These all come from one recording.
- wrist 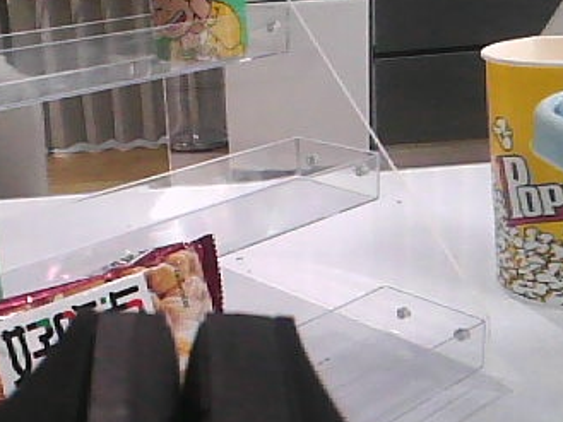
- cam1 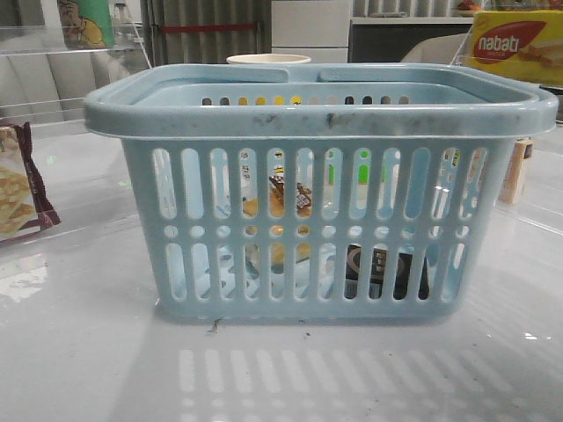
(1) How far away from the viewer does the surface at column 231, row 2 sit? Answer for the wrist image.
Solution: 542 mm
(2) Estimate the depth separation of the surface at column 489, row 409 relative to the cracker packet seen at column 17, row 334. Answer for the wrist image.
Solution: 160 mm
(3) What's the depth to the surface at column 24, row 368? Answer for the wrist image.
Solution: 347 mm
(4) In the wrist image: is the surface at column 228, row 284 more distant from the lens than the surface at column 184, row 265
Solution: yes
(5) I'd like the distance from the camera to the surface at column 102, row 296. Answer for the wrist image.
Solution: 374 mm
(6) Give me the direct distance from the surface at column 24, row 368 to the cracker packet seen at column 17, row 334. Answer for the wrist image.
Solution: 15 mm
